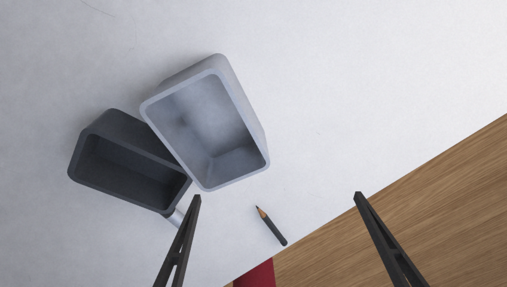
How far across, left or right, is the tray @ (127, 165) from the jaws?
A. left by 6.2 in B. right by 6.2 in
A.
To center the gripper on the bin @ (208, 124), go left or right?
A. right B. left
B.
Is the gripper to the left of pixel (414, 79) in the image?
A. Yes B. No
A.
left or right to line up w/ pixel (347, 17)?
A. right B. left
A.
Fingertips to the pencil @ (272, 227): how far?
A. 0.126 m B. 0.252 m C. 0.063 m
B.
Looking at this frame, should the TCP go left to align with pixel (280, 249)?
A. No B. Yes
A.
